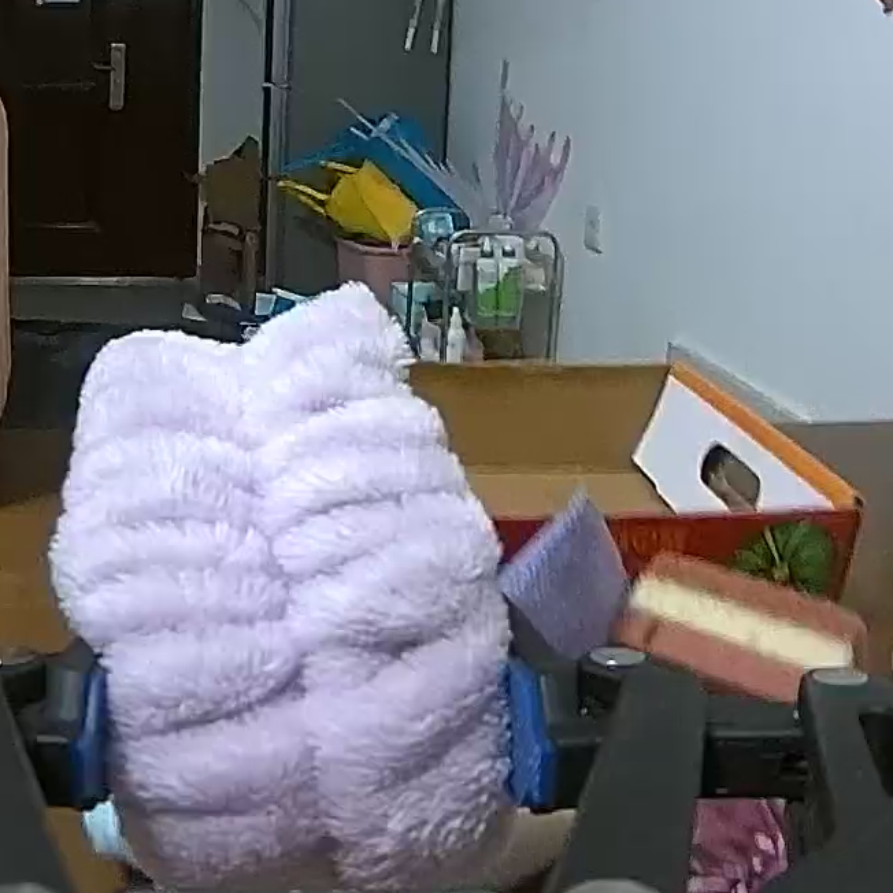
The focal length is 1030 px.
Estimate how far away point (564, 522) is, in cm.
26.7
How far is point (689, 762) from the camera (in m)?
0.082
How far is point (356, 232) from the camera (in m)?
2.836
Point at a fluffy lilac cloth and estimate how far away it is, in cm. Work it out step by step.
Pixel: (271, 549)
Edge pixels: (100, 653), (496, 565)
Size in the image = √((496 − 100)² + (653 − 565)²) = 406 px
Actual size ≈ 5.0 cm
Distance = focal length × actual size ÷ size in the image = 1030 × 5.0 ÷ 406 = 12.7 cm
